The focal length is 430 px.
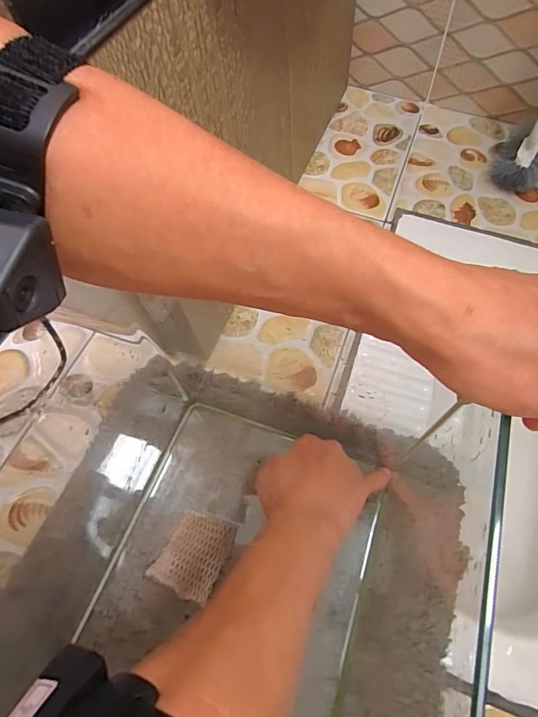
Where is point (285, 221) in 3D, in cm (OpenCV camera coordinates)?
(0.7, -5.3, 15.8)

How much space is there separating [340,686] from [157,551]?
0.20 m

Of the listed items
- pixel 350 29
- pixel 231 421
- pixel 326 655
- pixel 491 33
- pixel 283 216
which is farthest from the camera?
pixel 350 29

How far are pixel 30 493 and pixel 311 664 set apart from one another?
32.1cm

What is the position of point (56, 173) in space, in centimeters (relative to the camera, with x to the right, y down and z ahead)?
(-7.1, -6.4, 14.8)

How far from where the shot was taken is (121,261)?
173 mm

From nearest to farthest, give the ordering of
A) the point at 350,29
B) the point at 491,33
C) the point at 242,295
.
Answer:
1. the point at 242,295
2. the point at 491,33
3. the point at 350,29

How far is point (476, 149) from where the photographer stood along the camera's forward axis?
654 mm

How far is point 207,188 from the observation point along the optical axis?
15.5cm

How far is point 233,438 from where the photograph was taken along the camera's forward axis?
19.57 inches

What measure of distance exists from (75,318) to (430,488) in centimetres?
46.1

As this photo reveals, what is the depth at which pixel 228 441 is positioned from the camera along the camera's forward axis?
0.50 meters

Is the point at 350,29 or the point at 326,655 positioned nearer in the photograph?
the point at 326,655

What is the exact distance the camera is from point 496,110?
0.67 meters

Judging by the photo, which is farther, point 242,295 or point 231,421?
point 231,421

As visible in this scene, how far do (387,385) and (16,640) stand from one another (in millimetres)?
420

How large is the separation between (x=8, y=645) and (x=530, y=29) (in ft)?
3.13

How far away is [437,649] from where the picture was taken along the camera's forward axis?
0.41 meters

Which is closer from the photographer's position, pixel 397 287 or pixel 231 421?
pixel 397 287

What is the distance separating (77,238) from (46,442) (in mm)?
414

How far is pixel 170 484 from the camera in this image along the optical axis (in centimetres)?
48.5

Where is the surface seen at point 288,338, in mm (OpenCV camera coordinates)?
(27, -30, 547)

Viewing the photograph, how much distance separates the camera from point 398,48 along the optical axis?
648mm
